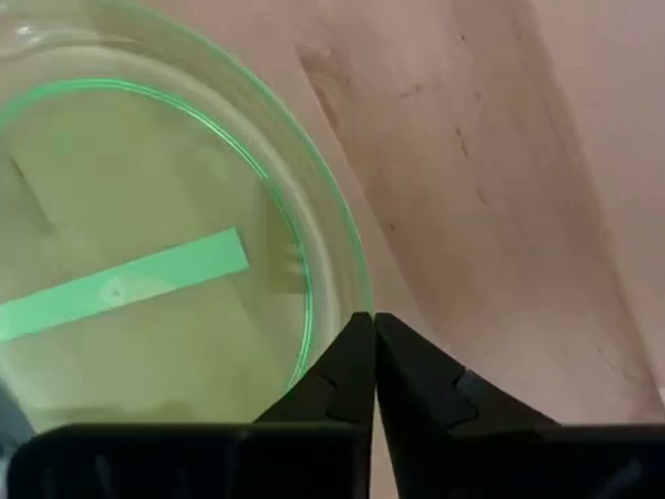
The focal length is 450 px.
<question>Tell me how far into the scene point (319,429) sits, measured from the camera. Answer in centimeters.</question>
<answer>Depth: 3.5 cm.</answer>
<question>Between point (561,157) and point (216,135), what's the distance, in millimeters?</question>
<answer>Looks like 82 mm.</answer>
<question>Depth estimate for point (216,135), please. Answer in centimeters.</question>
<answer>Point (216,135) sits about 11.4 cm away.</answer>
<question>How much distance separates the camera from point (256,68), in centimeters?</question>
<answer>It's roughly 10.9 cm from the lens.</answer>
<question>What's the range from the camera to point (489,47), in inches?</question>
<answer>Maybe 3.8 in.</answer>
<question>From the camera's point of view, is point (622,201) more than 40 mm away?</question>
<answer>yes</answer>
